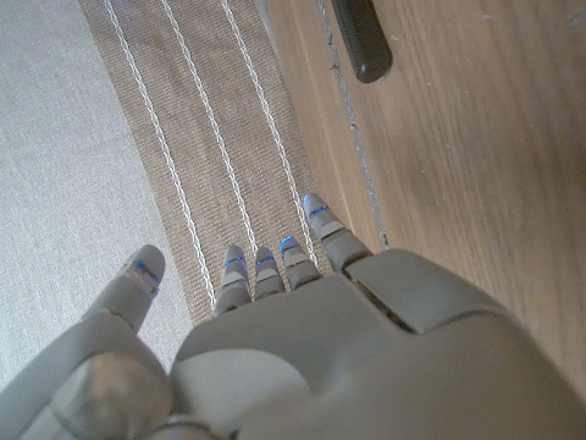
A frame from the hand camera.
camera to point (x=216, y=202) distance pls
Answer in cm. 50.4 centimetres.
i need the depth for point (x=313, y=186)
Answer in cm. I'd say 52.9 centimetres.
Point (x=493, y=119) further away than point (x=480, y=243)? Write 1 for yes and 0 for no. 0
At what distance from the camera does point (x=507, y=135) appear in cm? Depth: 13.2 centimetres.
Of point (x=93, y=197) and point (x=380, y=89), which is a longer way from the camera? Point (x=93, y=197), it's more distant.
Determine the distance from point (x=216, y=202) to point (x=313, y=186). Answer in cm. Just about 18.5 centimetres.
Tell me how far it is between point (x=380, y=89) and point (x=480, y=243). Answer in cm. The distance is about 12.1 centimetres.
